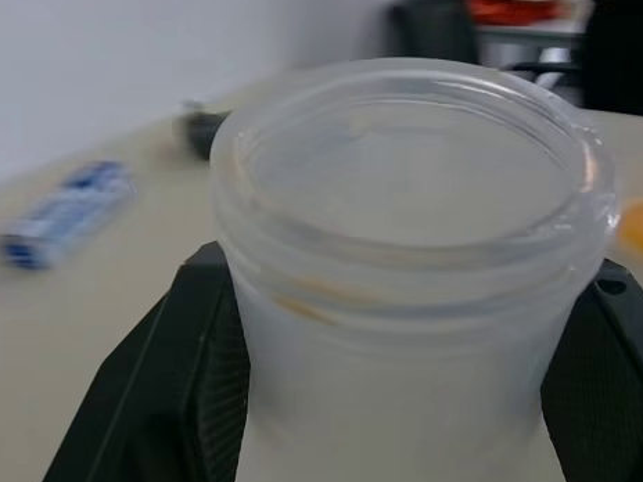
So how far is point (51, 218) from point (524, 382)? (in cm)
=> 45.8 cm
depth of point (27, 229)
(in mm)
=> 439 mm
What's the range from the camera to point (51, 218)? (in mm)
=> 457 mm
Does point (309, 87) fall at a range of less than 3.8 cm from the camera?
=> nope
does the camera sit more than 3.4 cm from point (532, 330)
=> yep
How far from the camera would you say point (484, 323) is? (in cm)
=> 6.1 cm
